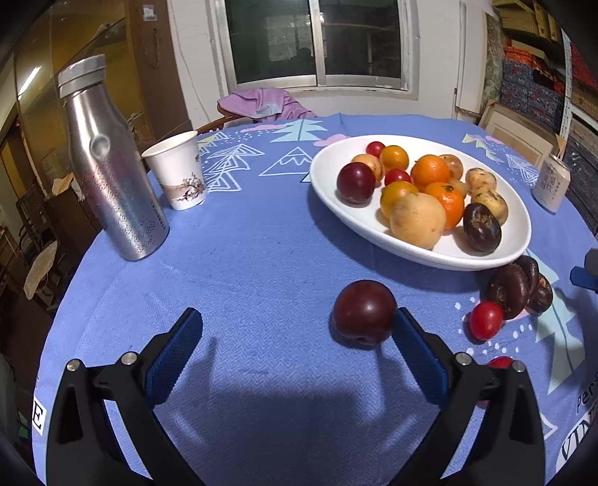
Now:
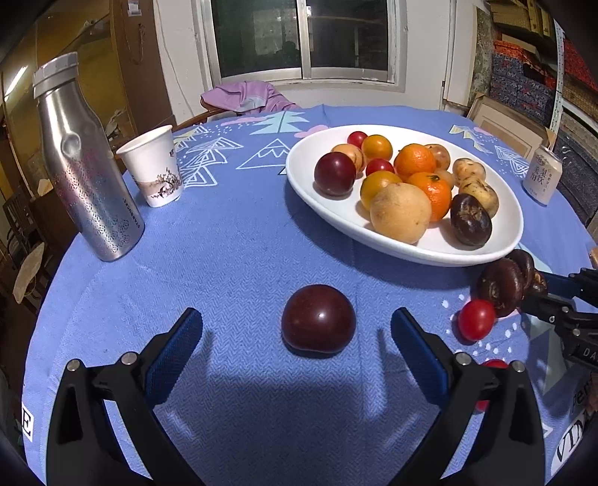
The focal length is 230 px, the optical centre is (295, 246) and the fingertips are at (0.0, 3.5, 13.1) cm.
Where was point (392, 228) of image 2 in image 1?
[411, 235]
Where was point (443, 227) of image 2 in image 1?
[456, 234]
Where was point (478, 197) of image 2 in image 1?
[489, 206]
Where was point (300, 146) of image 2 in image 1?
[322, 155]
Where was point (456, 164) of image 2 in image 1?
[468, 174]
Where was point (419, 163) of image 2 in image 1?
[435, 173]
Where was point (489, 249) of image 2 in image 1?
[498, 255]
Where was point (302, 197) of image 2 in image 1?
[327, 204]
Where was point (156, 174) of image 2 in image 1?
[182, 178]
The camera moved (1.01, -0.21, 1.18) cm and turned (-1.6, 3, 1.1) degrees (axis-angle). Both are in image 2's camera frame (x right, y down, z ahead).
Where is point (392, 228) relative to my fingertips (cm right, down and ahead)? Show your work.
Same point in image 1: (411, 235)
Lens distortion: small
Corrected for the turn = (411, 235) rotated by (1.6, -3, -1.1) degrees = (396, 227)
Shift in x = 396 - 392 = 4 px, too small to triangulate
Estimated depth ~ 14.0 cm
Right of the camera ~ 6.3 cm
Down from the camera ~ -1.1 cm
Offset = (right, down, depth) - fingertips = (6.3, -1.1, 14.0) - (0.0, 3.5, 13.1) = (6.3, -4.6, 0.9) cm
Would closing now pinch that exact spot? no
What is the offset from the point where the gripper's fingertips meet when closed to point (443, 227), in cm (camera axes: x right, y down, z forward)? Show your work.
Same point in image 1: (456, 234)
Lens distortion: too large to triangulate
Estimated depth ~ 17.4 cm
Right of the camera ~ 13.2 cm
Down from the camera ~ -1.7 cm
Offset = (right, down, depth) - fingertips = (13.2, -1.7, 17.4) - (0.0, 3.5, 13.1) = (13.2, -5.2, 4.3) cm
Would closing now pinch that exact spot? no
